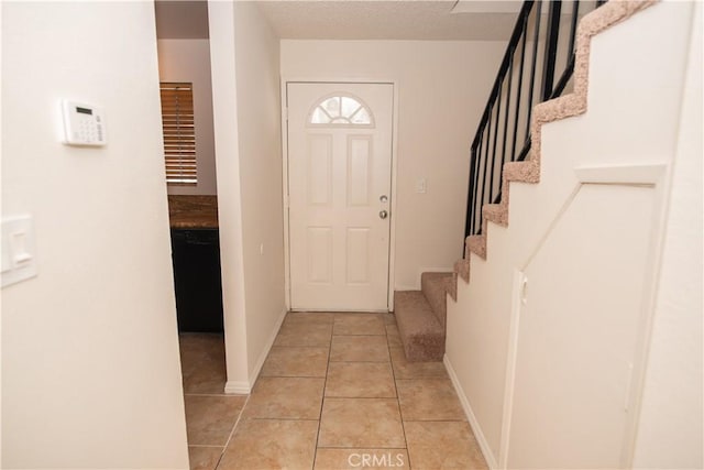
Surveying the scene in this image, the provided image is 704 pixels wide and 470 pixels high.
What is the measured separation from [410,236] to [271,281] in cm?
136

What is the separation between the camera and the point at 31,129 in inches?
28.0

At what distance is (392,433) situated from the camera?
6.27 feet

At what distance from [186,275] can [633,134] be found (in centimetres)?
285

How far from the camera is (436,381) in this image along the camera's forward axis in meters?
2.39

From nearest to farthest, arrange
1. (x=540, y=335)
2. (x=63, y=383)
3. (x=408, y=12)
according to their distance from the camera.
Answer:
(x=63, y=383), (x=540, y=335), (x=408, y=12)

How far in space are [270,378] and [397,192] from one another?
1.90 metres

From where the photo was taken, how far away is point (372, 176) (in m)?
3.37

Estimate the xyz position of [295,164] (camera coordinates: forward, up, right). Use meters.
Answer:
(3.35, 0.64, -0.52)

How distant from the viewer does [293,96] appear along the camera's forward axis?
3.25 m

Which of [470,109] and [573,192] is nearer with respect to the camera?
[573,192]

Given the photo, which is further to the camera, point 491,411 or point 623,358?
point 491,411

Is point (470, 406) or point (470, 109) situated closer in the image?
point (470, 406)

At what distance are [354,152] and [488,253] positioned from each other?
1.88 meters

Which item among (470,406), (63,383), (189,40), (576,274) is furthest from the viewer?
(189,40)

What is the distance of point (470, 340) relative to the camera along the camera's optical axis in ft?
6.67

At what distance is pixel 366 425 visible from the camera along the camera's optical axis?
6.46ft

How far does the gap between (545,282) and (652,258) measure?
51cm

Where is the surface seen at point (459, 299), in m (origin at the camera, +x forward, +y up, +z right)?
(2.27, -0.40, 0.67)

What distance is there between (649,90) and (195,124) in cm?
326

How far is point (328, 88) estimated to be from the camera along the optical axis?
3.24 meters

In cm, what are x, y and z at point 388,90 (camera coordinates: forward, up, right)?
(323, 127, 33)

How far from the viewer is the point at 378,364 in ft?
8.52
